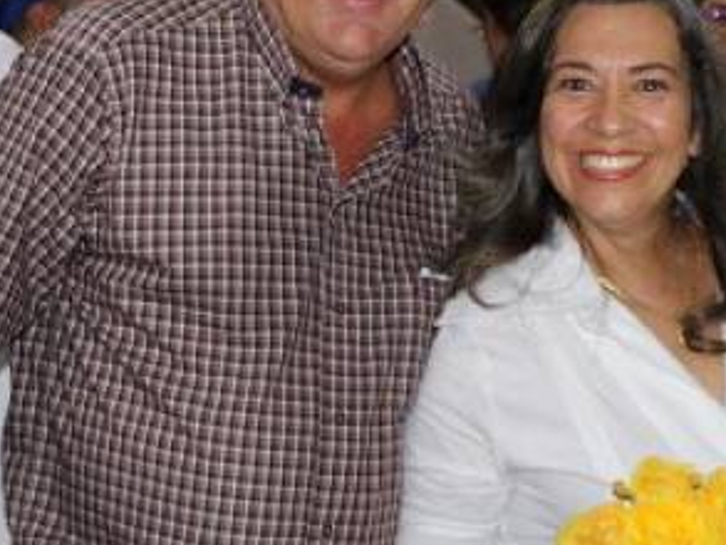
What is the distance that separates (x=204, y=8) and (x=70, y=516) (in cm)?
63

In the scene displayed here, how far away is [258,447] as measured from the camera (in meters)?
2.13

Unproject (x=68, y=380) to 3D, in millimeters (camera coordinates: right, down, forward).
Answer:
(-345, 127, 2179)

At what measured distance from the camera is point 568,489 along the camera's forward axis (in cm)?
211

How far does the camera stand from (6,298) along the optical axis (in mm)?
2090

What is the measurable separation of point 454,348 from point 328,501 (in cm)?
24

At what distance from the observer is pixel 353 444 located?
2.19 m

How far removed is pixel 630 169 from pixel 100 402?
0.69 m

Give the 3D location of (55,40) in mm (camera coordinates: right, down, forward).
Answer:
(-358, -272, 2164)

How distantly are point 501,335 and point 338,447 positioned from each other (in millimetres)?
236

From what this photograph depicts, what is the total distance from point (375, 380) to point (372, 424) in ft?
0.18

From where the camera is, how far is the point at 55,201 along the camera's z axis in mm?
2105

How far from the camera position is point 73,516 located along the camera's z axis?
219cm

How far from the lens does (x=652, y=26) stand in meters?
2.24

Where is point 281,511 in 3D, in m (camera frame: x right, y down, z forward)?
(-0.09, 0.28, 2.13)

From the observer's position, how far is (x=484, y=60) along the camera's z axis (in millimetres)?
5185

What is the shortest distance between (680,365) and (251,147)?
0.58 metres

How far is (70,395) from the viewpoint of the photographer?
7.13 ft
